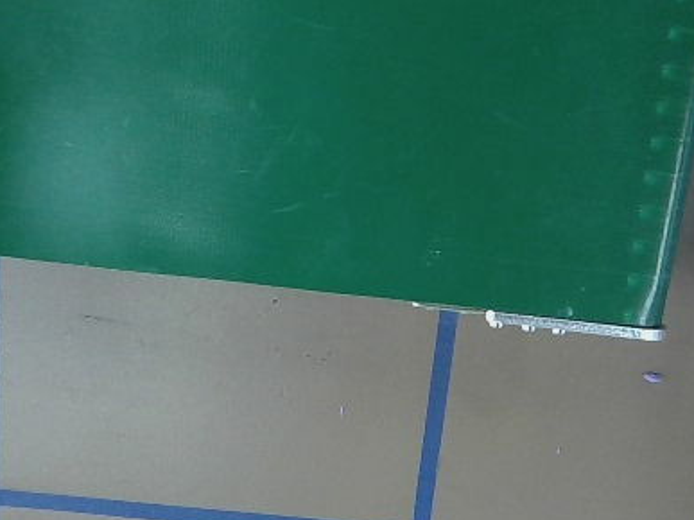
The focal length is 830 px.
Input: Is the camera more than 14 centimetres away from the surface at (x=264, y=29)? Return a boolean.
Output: True
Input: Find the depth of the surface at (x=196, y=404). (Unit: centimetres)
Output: That's 46 centimetres.
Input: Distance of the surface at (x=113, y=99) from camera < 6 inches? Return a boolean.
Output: False
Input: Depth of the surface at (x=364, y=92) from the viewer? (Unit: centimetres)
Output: I'd estimate 35 centimetres.
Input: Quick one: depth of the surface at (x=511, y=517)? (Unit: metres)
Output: Maybe 0.46 metres.
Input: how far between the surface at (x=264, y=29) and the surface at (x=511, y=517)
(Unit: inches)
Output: ~12 inches
